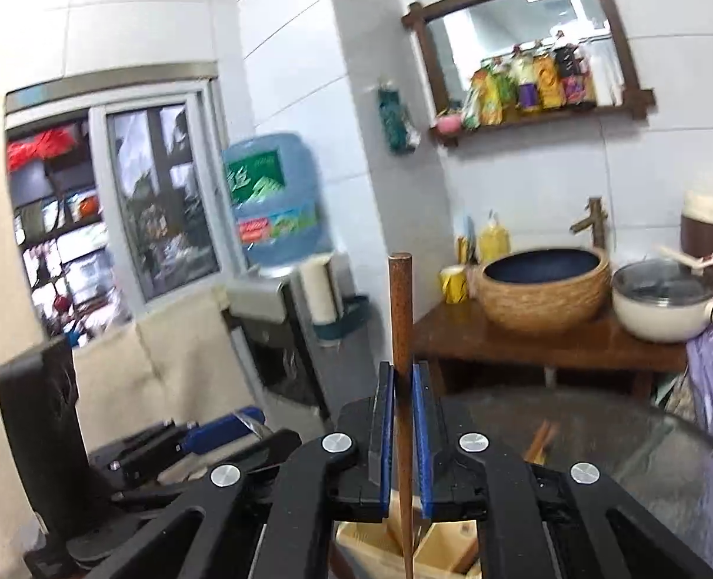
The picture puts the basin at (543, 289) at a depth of 29.1 inches.
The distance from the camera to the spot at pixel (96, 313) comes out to 37.1 inches.
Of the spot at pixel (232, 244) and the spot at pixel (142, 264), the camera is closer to the spot at pixel (142, 264).
